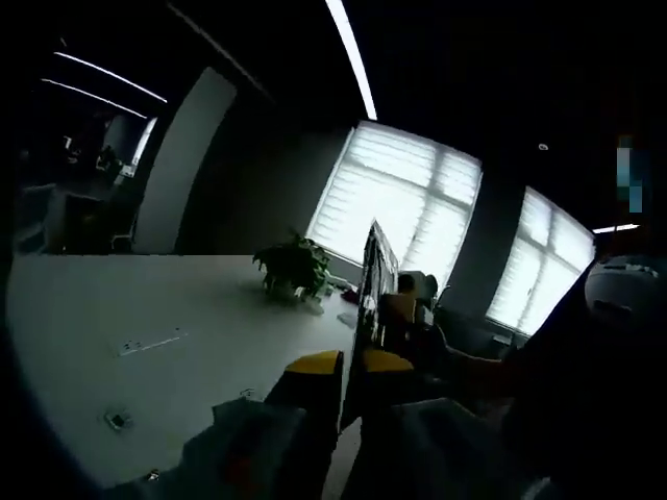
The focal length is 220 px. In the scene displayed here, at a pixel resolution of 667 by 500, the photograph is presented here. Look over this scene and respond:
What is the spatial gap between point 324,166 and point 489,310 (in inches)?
107.34

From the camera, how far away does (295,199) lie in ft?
8.912

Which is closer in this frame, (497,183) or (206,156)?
(497,183)

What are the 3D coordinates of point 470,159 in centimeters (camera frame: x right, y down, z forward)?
(165.8, -112.8, 221.3)

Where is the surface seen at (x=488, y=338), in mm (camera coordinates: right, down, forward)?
(1535, 892, 1725)

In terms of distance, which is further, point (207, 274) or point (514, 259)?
point (514, 259)

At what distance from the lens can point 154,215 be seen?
204.5cm

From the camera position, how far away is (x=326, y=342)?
86.3 centimetres

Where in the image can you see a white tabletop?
(125, 313)

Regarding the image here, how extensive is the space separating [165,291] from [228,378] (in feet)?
1.536

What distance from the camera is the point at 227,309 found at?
77.8 cm

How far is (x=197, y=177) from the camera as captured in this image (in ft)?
8.404

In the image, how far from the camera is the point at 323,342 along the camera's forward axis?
85.5cm

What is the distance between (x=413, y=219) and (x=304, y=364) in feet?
8.307

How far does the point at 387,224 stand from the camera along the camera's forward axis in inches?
98.72

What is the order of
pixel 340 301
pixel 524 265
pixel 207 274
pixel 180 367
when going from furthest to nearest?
1. pixel 524 265
2. pixel 340 301
3. pixel 207 274
4. pixel 180 367

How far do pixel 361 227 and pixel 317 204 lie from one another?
59.8 cm

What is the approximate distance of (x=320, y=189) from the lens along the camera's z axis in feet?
8.623
